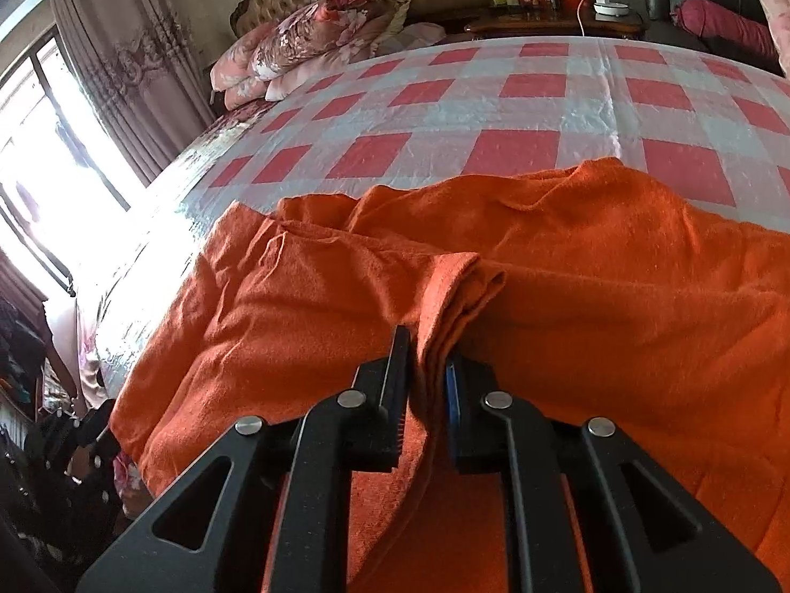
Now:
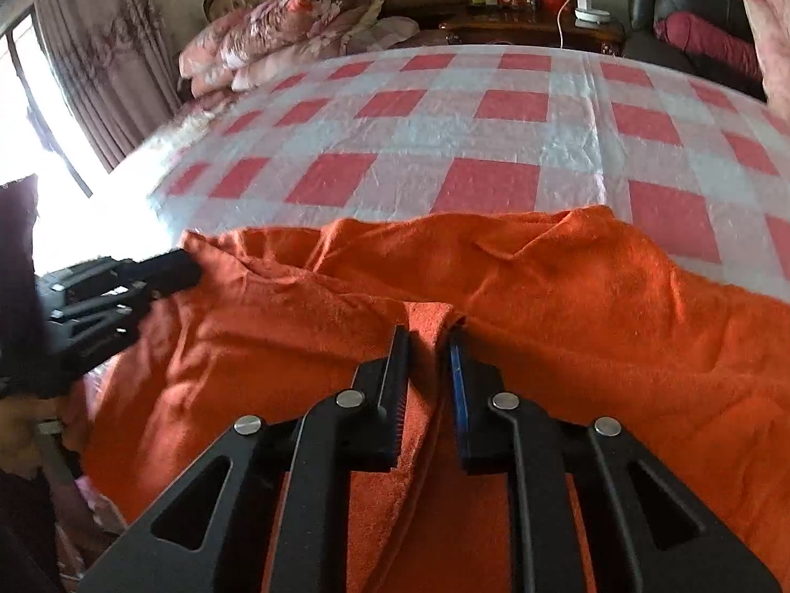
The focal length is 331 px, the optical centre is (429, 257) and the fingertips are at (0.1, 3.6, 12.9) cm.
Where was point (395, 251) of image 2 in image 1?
[423, 211]
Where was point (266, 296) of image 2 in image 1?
[304, 256]
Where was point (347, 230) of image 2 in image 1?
[379, 195]
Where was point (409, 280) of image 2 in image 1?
[438, 235]
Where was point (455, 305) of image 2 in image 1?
[481, 254]
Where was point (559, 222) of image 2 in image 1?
[572, 174]
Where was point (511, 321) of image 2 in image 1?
[534, 263]
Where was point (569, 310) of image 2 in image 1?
[589, 249]
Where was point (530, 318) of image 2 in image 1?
[552, 259]
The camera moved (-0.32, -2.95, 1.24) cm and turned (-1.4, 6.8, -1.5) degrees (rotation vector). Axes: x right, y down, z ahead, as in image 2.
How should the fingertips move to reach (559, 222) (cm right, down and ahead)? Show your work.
In image 1: (572, 174)
Lens distortion: too large to triangulate
Depth ≈ 13.9 cm
Right of the camera ≈ 5.8 cm
Down from the camera ≈ -1.5 cm
Offset = (right, down, depth) − fingertips = (5.8, -1.5, 13.9) − (0.1, 3.6, 12.9) = (5.7, -5.1, 1.0) cm
Between the fingers? no
